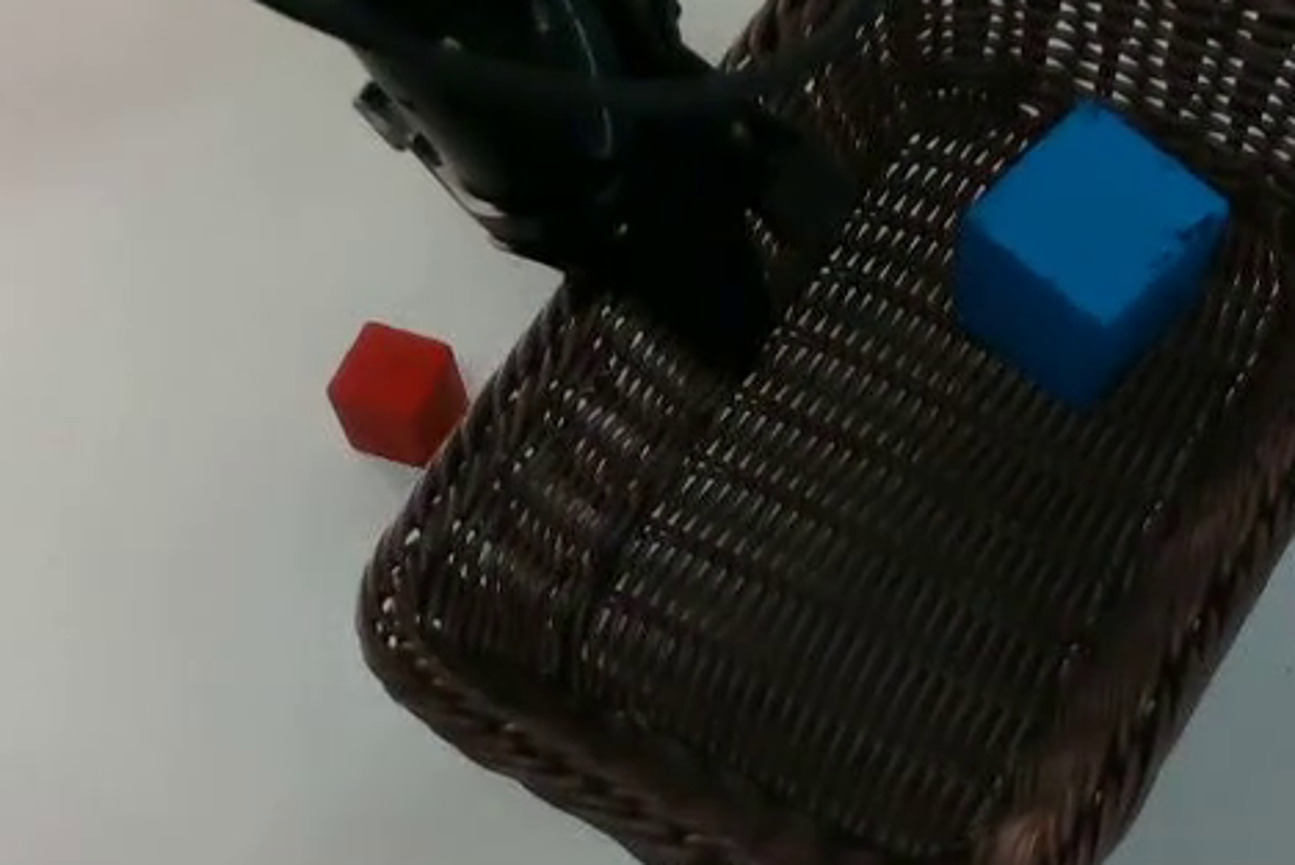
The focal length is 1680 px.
(1) Sweeping your gaze up the frame from its lower edge, which would you notice first, the large blue block at <1092, 241> or the red block at <396, 388>?
Solution: the red block
(2) Copying the photo's arrangement of the red block at <396, 388> and the large blue block at <1092, 241> onto a shelf, which side would the large blue block at <1092, 241> occupy, left or right?
Solution: right
(3) If a horizontal line swept down the image from its top edge, which would it touch first, the red block at <396, 388> or the large blue block at <1092, 241>?
Solution: the large blue block
(4) If the aim is to nudge the red block at <396, 388> so it ends up further from the large blue block at <1092, 241>, should the gripper contact the red block at <396, 388> on its left or right side from the camera's perspective?
Solution: right
